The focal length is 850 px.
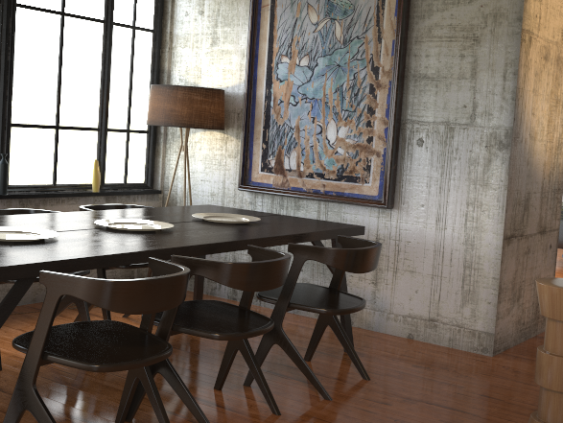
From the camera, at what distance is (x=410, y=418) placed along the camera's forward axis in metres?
5.28

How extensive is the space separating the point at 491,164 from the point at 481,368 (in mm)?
1626

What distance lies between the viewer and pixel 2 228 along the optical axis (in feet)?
16.6

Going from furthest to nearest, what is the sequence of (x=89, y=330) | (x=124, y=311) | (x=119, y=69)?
(x=119, y=69)
(x=89, y=330)
(x=124, y=311)

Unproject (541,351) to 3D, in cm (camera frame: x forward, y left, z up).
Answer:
(482, -147, -79)

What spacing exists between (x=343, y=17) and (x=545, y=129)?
202cm

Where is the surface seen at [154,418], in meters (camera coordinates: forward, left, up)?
(4.96, 0.74, -1.20)

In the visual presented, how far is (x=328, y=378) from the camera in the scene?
6015 millimetres

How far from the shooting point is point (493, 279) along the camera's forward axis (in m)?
6.91

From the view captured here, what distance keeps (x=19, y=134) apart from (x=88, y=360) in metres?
3.97

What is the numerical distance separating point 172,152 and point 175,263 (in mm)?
4264

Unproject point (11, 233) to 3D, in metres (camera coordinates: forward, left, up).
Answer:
(5.00, 1.59, -0.13)

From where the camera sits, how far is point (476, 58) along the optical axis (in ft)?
22.7

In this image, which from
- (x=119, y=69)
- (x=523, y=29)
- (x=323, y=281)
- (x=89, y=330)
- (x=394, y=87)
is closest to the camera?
(x=89, y=330)

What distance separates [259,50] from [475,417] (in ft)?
13.6

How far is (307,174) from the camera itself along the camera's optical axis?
7.82 meters

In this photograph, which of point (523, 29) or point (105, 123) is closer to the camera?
point (523, 29)

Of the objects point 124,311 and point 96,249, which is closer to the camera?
point 124,311

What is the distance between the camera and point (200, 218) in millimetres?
6312

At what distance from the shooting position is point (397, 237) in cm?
739

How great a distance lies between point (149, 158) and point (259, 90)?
4.95ft

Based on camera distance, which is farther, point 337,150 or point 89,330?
point 337,150

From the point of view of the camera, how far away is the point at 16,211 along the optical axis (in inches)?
252
